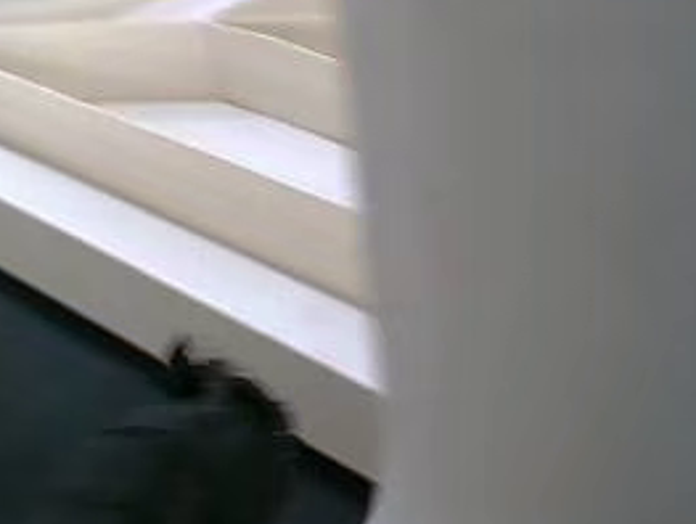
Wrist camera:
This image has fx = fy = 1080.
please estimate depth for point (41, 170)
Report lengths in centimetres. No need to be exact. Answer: 40
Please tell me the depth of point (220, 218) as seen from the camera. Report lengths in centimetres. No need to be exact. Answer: 34
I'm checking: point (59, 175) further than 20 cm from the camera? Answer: Yes
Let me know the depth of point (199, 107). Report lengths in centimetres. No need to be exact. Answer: 41
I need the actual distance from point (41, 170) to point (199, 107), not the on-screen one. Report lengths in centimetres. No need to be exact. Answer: 6
